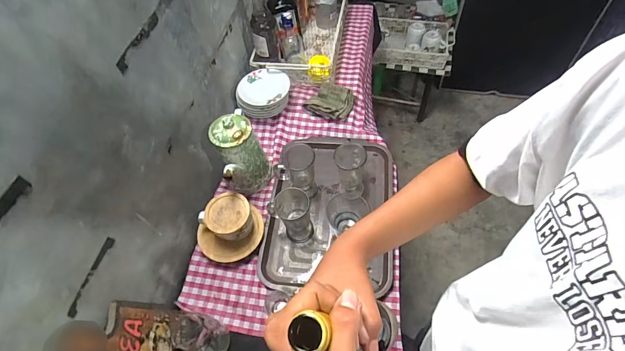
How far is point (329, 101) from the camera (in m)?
0.945
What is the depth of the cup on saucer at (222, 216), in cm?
76.0
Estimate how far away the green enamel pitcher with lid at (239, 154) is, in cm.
81.2
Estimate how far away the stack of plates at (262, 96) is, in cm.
96.3
